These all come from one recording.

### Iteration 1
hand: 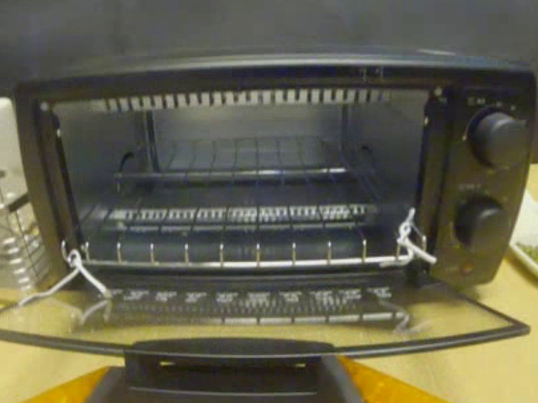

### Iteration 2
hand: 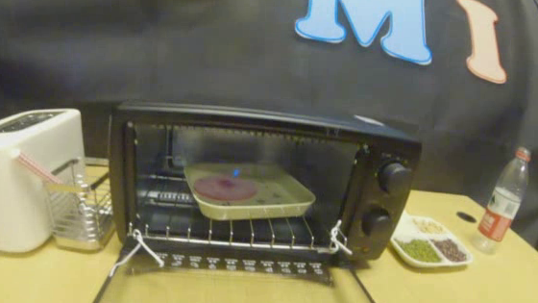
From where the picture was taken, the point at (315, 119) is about 0.32 m away.
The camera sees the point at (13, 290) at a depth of 0.22 m.
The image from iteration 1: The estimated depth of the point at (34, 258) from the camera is 0.33 m.
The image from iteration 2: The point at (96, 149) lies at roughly 0.59 m from the camera.
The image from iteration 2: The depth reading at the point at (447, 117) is 0.72 m.
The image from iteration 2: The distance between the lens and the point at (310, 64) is 0.64 m.
